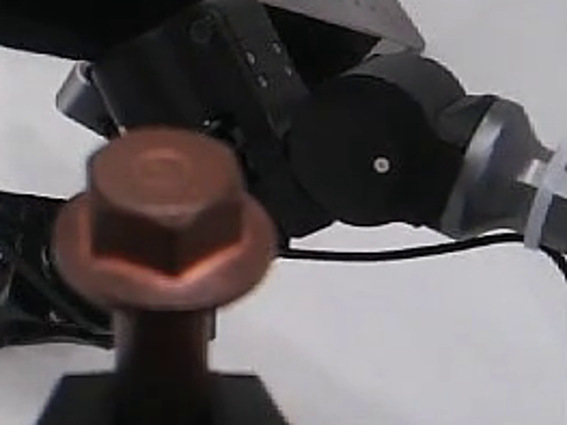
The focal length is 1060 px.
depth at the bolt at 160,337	0.098 m
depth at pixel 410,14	1.082 m
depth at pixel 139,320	0.097 m
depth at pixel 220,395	0.108 m
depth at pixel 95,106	0.474 m
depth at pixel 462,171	0.404 m
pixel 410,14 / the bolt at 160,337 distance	1.016 m
